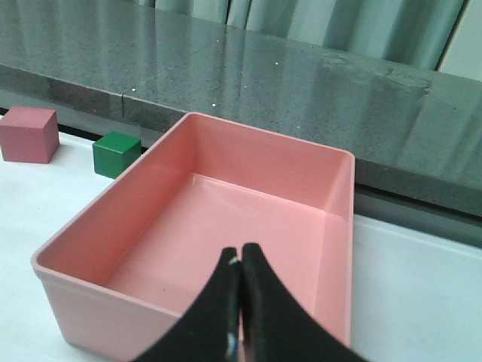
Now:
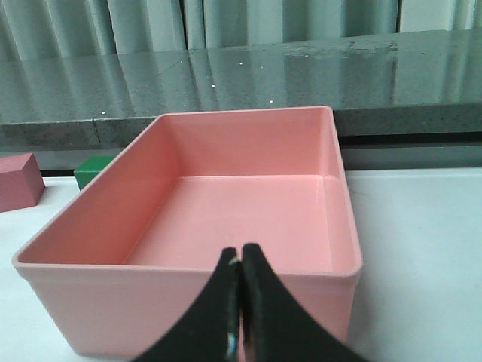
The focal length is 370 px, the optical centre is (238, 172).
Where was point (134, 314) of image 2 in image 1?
[129, 333]
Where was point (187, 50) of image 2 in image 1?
[226, 26]
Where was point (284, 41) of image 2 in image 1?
[324, 46]
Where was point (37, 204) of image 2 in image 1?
[49, 162]
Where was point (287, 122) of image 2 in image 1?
[308, 155]
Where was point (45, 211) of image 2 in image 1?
[55, 174]
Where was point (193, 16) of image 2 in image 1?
out of view
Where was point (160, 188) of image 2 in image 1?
[171, 184]
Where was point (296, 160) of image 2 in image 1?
[305, 191]
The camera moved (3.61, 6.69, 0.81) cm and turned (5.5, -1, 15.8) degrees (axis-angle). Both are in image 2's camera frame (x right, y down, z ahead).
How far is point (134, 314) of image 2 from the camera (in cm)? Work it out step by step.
Same point in image 1: (129, 333)
Lens distortion: small
Corrected for the turn = (129, 333) rotated by (-5.5, 1, -15.8) degrees = (186, 400)
Parallax in y = 400 - 314 = 86 px
Pixels from centre = 400 - 172 = 228 px
Depth = (focal length * move down - pixels from centre * move ahead) / parallax = (370 * 6.69 - 228 * 0.81) / 86 = (2475.3 - 184.68) / 86 = 2290.62 / 86 = 26.6 cm
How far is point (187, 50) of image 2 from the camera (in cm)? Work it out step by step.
Same point in image 1: (226, 26)
Lens distortion: small
Corrected for the turn = (226, 26) rotated by (-5.5, 1, -15.8) degrees = (199, 73)
Parallax in y = 73 - 50 = 23 px
Pixels from centre = 73 - 172 = -99 px
Depth = (focal length * move down - pixels from centre * move ahead) / parallax = (370 * 6.69 - (-99) * 0.81) / 23 = (2475.3 - (-80.19)) / 23 = 2555.49 / 23 = 111.1 cm
